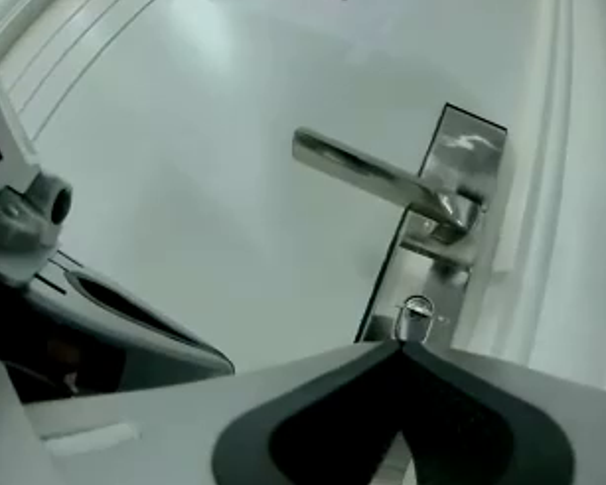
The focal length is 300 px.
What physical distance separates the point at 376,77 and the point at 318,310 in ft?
0.740

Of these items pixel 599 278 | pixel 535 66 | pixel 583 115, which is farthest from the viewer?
pixel 535 66

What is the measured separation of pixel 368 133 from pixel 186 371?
224mm

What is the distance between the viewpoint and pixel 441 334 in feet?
0.659

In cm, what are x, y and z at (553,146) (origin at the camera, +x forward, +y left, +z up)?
(18.8, -21.5, 8.2)

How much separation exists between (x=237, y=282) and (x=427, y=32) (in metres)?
0.326

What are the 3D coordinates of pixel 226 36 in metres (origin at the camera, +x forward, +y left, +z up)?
(0.305, 0.103, 0.225)

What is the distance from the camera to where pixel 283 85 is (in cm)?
27.8

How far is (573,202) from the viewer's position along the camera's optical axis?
0.558ft

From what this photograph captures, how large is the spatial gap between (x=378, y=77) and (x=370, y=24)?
83mm

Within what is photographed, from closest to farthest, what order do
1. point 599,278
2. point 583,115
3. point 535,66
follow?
point 599,278 → point 583,115 → point 535,66

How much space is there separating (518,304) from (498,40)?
0.315 m

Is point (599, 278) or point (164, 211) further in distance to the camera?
point (164, 211)

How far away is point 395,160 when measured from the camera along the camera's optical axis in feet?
0.802

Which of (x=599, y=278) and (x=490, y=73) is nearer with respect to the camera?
(x=599, y=278)

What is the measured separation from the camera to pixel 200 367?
141 millimetres

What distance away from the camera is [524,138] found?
0.704ft

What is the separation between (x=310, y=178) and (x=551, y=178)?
21.0 centimetres

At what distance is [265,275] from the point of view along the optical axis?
246 mm

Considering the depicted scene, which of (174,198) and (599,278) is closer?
(599,278)

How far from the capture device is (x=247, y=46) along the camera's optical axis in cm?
29.6

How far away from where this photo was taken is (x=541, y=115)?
198 mm

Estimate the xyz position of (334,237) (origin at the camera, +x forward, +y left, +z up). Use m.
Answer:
(0.242, -0.025, 0.004)
